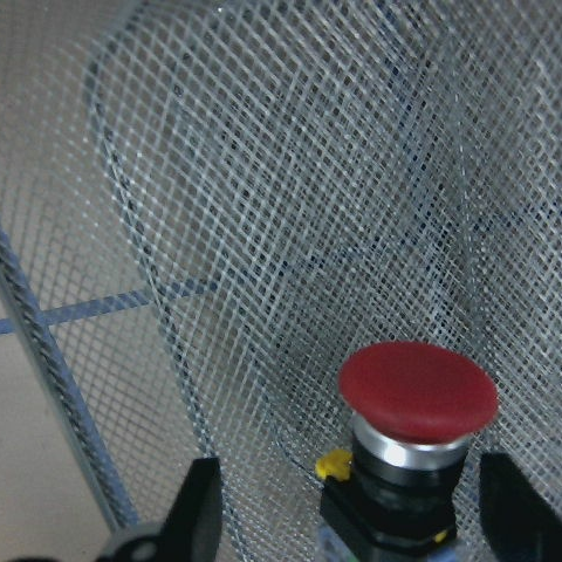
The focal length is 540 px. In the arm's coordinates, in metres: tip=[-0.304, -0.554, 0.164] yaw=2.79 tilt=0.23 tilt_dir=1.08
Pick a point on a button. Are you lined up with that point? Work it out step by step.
Button: at (418, 397)
Where the gripper would land: (343, 401)
Error right in the image: about 0.026 m
Error up in the image: about 0.005 m
Image right, in the arm's axes = (cos(yaw), sin(yaw)) = (cos(2.79), sin(2.79)) = (-0.939, 0.344)
Image up, in the arm's axes = (-sin(yaw), cos(yaw)) = (-0.344, -0.939)
Move = error right * image right + error up * image up = 0.026 * (-0.939, 0.344) + 0.005 * (-0.344, -0.939) = (-0.026, 0.004) m
Target = tip + move = (-0.304, -0.554) + (-0.026, 0.004) = (-0.330, -0.550) m
Length of the move = sqrt((-0.026)^2 + 0.004^2) = 0.026 m
Lined up (within 0.02 m)? 0.026 >= 0.02, so no
